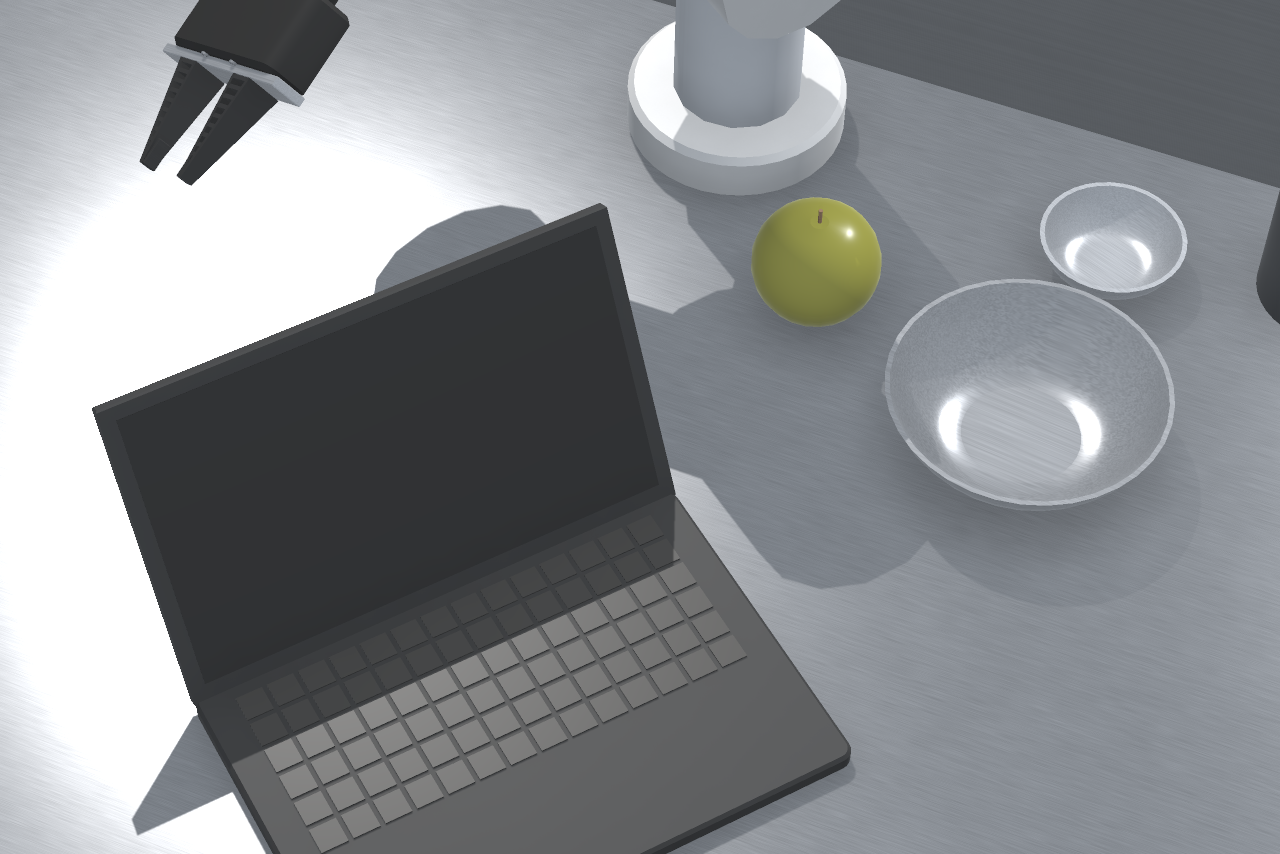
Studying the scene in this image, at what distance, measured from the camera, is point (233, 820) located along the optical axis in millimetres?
1618

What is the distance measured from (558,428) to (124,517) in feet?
0.868

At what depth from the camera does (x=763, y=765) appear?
1.629 m

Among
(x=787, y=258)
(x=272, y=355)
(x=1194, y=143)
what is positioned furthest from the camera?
(x=1194, y=143)

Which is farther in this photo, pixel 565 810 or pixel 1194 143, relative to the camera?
pixel 1194 143

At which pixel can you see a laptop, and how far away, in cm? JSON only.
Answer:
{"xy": [458, 575], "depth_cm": 169.6}

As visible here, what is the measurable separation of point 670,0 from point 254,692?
3.333 feet

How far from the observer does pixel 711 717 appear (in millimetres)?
1648

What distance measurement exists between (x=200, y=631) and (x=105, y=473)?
169mm

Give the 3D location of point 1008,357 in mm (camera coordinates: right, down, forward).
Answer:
(223, -42, 1810)

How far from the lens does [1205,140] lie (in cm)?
238.0

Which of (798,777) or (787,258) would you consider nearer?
(798,777)

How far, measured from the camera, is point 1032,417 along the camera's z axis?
179.0 centimetres

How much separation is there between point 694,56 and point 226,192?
1.019 feet

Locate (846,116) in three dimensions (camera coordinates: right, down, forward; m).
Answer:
(0.135, -0.203, 1.946)

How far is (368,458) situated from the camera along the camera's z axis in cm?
164.4

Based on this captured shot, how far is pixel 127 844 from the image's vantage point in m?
1.608

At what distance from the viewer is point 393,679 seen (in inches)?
65.32
